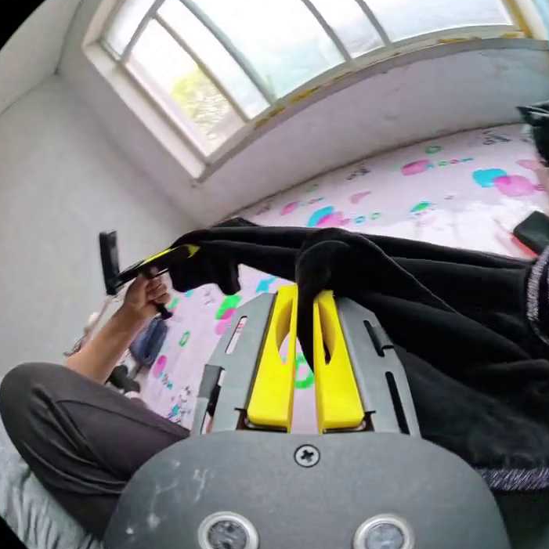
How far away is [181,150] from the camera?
2.407 meters

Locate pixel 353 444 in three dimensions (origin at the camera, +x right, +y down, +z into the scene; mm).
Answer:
(22, 52, 52)

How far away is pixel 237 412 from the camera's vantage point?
7.4 cm

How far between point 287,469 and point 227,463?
0.059ft

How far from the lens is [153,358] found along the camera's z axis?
1.317 meters

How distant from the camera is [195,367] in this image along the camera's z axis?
984mm

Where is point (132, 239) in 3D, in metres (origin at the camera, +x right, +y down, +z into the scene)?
(-1.828, -0.457, 2.534)

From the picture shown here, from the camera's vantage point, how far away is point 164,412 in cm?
89.0

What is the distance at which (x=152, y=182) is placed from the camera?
2.773 m

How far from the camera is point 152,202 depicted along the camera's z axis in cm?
276.2

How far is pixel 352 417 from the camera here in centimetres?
6.7

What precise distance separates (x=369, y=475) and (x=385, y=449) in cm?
1.0

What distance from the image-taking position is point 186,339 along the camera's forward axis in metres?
1.223

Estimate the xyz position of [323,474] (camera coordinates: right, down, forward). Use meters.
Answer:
(0.012, 0.057, 0.046)
